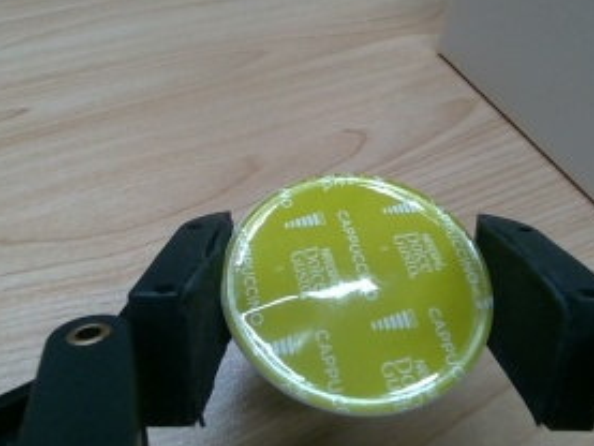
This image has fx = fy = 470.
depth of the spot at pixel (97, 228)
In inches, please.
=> roughly 5.8 in
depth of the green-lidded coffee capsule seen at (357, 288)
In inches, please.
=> roughly 3.1 in
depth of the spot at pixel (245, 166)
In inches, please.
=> roughly 6.5 in
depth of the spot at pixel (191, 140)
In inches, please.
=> roughly 6.8 in
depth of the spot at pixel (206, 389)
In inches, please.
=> roughly 3.1 in
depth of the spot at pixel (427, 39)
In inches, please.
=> roughly 8.3 in
